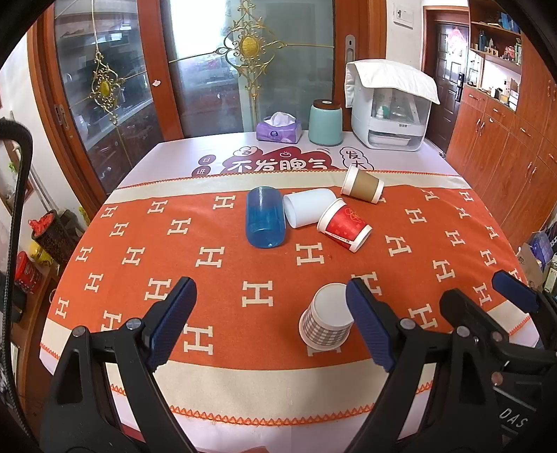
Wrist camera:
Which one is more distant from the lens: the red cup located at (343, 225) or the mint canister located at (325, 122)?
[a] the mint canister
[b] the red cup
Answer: [a] the mint canister
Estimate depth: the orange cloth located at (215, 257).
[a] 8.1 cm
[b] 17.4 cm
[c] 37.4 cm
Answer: [c] 37.4 cm
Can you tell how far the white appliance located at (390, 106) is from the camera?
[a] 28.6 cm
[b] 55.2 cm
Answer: [b] 55.2 cm
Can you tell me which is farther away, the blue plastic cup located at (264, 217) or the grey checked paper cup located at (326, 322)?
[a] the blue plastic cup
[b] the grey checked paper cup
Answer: [a] the blue plastic cup
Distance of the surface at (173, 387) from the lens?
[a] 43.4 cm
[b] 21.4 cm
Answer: [b] 21.4 cm
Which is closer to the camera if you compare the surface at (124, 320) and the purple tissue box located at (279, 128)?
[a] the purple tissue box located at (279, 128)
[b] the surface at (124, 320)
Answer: [b] the surface at (124, 320)
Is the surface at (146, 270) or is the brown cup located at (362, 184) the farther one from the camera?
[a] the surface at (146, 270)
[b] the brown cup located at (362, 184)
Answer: [b] the brown cup located at (362, 184)
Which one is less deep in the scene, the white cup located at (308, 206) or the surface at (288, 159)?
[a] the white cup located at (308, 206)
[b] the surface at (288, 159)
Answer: [a] the white cup located at (308, 206)
